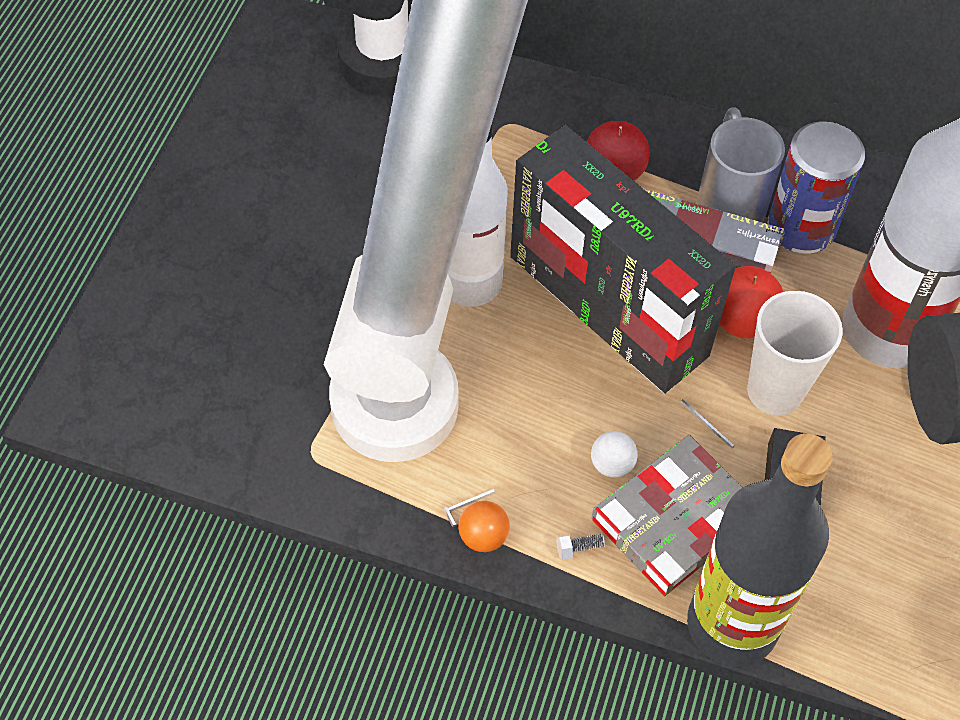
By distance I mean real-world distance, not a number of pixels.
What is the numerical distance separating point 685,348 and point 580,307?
0.119m

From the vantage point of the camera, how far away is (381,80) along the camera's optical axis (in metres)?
1.483

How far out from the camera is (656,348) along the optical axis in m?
1.293

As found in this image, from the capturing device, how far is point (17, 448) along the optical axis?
131.8 cm

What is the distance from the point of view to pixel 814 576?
49.08 inches

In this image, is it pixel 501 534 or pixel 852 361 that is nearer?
pixel 501 534

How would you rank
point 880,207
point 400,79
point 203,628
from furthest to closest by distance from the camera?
point 203,628, point 880,207, point 400,79

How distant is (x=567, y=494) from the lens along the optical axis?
1.281 meters

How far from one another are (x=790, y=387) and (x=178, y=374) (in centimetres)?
53.9

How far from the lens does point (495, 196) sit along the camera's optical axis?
125.6cm

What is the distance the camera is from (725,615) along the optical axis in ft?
3.708

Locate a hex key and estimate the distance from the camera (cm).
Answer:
[463, 504], 127.1 cm

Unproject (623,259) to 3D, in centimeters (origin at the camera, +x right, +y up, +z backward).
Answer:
(12.0, 8.4, -124.3)

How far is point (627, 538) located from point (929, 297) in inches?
12.79

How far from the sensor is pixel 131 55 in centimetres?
240.6

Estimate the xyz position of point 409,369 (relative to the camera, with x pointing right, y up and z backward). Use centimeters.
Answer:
(-5.5, -0.7, -116.5)

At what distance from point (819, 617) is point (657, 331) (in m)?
0.273

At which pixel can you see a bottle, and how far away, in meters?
(762, 558), 1.039 meters

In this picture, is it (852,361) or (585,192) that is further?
(852,361)
